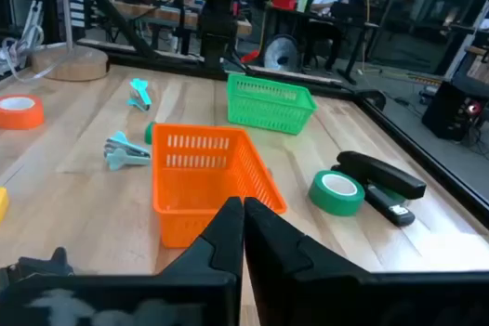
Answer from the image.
**Determine the physical width of the green tape roll @ x=337, y=192. [millimeters] No need to be exact. Spell it out.**
Fifty-eight millimetres

**Judging from the image, how far is the black stapler @ x=380, y=177 from the green tape roll @ x=337, y=192? [millimeters] No need to be exact. Spell it out.**
Seventy-three millimetres

